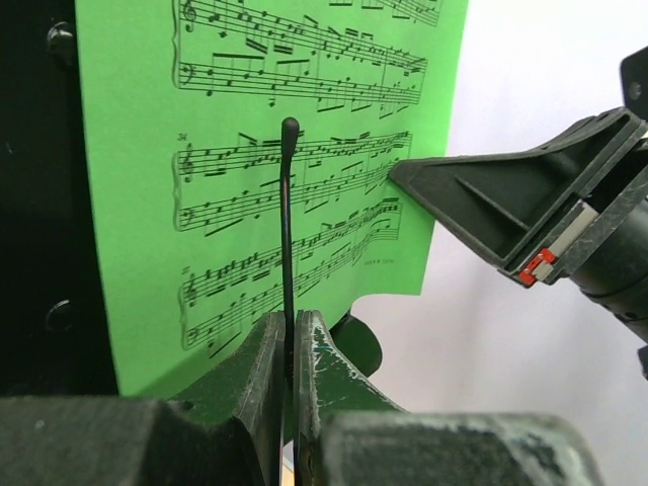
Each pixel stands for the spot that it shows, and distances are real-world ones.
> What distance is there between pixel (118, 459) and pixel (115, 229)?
0.084 m.
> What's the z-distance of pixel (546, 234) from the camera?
0.219 m.
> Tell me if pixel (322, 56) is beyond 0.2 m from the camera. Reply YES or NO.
NO.
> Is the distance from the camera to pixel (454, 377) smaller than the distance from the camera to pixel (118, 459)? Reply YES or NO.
NO.
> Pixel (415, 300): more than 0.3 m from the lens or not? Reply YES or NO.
YES.
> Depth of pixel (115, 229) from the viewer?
0.104 m.
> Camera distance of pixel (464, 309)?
0.537 m.
